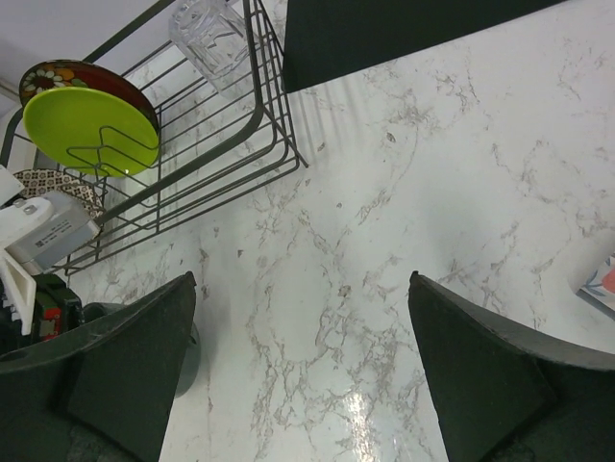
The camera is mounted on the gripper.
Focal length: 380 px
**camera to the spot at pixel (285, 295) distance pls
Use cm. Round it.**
Depth: 35 centimetres.

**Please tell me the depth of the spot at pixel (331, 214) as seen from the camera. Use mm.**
Estimated at 360 millimetres.

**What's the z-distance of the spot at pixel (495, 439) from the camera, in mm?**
Estimated at 82 millimetres.

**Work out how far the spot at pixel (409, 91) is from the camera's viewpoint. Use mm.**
I'd say 363 millimetres.

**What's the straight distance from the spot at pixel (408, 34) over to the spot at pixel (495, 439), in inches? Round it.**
Around 16 inches.

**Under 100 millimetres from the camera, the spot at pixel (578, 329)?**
No.

